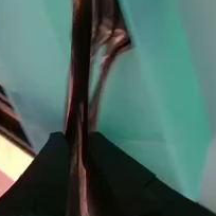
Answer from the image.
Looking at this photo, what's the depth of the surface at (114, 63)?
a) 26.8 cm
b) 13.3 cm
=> a
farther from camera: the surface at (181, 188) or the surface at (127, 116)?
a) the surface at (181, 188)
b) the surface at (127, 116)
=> b
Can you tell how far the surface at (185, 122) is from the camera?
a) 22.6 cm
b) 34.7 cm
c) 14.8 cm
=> a
